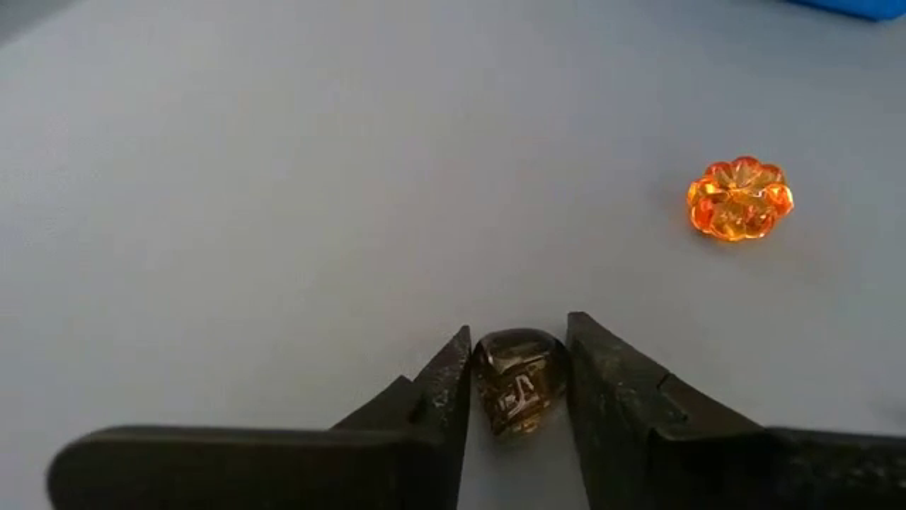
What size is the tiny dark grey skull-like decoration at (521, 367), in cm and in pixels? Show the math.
True span ≈ 1.9 cm
Edges: (513, 328), (534, 429)
Apparent span = √((534 - 513)² + (429 - 328)²) = 103 px
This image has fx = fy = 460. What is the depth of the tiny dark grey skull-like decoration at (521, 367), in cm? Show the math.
Distance = focal length × true span / apparent span = 460 × 1.9 / 103 = 8.5 cm
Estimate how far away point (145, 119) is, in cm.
12.5
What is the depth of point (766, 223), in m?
0.106
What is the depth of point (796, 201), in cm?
11.5
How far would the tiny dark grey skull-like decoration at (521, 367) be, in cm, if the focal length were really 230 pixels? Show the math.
Distance = focal length × true span / apparent span = 230 × 1.9 / 103 = 4.2 cm
